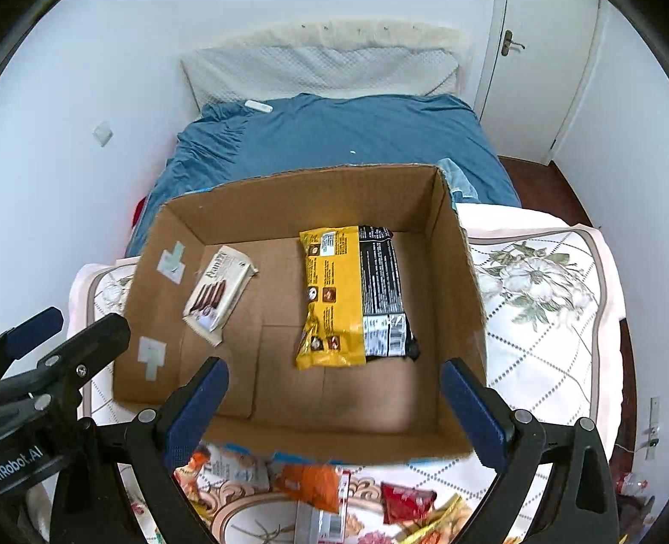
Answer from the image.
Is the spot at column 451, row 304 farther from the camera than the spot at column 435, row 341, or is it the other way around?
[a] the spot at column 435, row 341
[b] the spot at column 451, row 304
a
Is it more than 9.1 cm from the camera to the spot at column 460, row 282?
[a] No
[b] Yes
b
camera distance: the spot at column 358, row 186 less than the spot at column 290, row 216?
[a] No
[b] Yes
b
